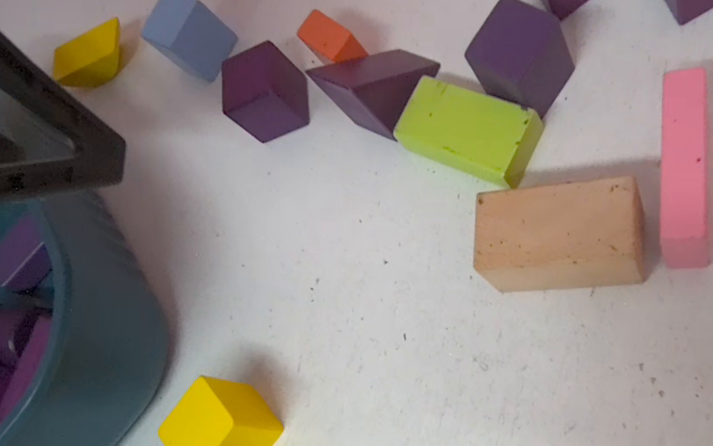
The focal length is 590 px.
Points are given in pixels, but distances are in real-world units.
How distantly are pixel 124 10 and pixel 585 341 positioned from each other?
377 mm

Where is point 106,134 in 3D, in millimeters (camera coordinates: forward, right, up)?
(231, -79, 26)

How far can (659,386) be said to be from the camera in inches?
7.54

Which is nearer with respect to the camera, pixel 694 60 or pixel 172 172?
pixel 694 60

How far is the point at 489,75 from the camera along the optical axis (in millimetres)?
249

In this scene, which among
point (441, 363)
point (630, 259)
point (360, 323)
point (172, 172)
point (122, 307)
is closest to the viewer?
point (630, 259)

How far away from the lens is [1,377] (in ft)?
1.181

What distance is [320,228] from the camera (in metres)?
0.305

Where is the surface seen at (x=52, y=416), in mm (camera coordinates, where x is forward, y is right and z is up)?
(280, -122, -78)

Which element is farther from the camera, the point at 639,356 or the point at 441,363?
the point at 441,363

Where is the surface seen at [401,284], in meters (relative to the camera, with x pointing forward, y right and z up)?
(0.269, 0.022, -0.027)

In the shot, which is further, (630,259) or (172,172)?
(172,172)

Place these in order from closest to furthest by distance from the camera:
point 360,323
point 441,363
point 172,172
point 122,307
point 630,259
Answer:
point 630,259
point 441,363
point 360,323
point 122,307
point 172,172

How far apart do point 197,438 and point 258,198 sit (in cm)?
12.1

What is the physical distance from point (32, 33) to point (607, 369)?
0.470m

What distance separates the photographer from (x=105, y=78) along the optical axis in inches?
17.30

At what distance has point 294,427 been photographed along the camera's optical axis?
27.4 centimetres

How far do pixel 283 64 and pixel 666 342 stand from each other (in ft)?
0.748

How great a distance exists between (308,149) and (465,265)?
0.370 feet

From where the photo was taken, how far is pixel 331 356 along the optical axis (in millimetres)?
276

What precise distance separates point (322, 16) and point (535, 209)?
0.497 ft

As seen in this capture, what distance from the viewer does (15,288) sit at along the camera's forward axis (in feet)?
1.301

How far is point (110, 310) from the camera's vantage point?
0.965ft
